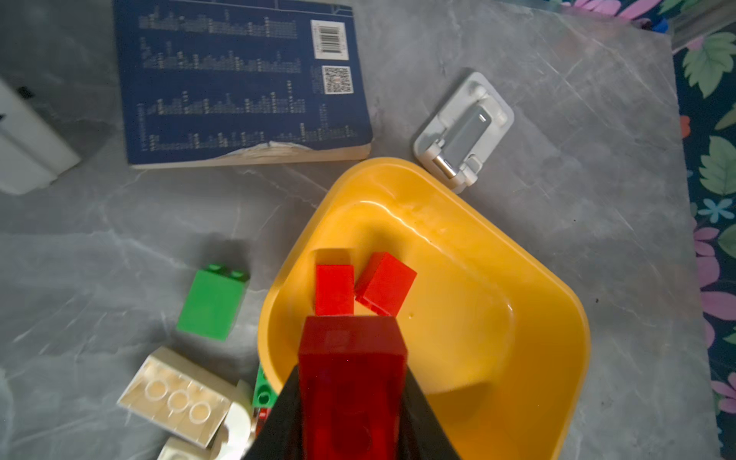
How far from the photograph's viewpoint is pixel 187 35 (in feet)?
0.653

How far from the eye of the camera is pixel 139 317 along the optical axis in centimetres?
18.8

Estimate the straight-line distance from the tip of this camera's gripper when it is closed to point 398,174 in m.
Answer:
0.132

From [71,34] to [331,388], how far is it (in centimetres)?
29.2

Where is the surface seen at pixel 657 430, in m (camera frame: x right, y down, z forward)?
(0.362, 0.222, 0.307)

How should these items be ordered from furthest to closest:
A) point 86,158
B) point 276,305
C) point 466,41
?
point 466,41 > point 86,158 > point 276,305

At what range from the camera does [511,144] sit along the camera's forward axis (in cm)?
28.1

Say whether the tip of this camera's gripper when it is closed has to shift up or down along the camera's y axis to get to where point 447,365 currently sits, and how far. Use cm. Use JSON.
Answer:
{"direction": "down", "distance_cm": 6.8}

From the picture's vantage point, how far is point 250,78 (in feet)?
0.678

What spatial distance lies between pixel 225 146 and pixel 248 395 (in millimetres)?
178

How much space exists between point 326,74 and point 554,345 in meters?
0.297

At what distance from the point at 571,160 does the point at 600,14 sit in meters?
0.197

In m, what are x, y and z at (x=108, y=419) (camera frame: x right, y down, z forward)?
(-0.174, 0.124, 0.180)

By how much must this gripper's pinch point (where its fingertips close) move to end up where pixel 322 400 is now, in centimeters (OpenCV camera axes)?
(-0.8, -0.9, -2.6)

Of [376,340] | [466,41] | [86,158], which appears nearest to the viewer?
[376,340]

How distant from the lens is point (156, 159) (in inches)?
7.37

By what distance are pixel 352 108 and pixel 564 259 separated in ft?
0.914

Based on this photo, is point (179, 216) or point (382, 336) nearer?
point (382, 336)

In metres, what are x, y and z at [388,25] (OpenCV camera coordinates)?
(0.033, -0.191, 0.253)

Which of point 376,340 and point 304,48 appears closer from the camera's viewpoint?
point 376,340

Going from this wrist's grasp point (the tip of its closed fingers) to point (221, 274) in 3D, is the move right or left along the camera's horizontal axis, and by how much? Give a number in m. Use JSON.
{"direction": "left", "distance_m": 0.093}

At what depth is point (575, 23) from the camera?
31.9cm

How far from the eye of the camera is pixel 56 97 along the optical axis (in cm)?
18.3

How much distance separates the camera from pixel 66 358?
6.93 inches

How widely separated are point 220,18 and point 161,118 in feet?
0.297

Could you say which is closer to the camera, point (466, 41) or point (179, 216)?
point (179, 216)

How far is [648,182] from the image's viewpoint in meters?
0.331
